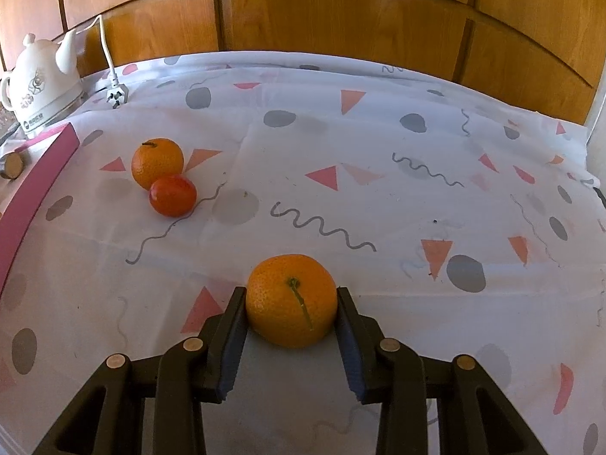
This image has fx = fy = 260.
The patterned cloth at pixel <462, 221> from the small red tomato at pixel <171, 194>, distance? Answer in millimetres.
199

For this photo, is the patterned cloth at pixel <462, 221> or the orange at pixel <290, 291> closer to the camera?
orange

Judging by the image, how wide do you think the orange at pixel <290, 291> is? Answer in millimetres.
37

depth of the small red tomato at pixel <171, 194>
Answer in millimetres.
148

